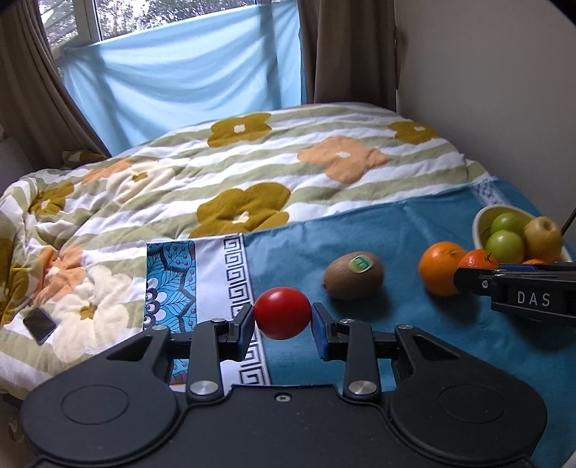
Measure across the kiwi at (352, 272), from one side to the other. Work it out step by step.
Real span ≈ 4.7 cm
Edge pixels: (349, 253), (356, 298)
Span in pixels = sqrt((356 - 349)^2 + (298 - 253)^2) = 46 px
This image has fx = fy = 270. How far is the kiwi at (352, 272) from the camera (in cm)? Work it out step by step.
Depth = focal length * real span / span in pixels = 270 * 4.7 / 46 = 27.6 cm
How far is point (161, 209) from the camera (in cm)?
75.1
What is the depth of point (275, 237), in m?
0.348
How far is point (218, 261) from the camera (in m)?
0.327
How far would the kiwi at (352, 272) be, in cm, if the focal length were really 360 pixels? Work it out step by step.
Depth = focal length * real span / span in pixels = 360 * 4.7 / 46 = 36.8 cm
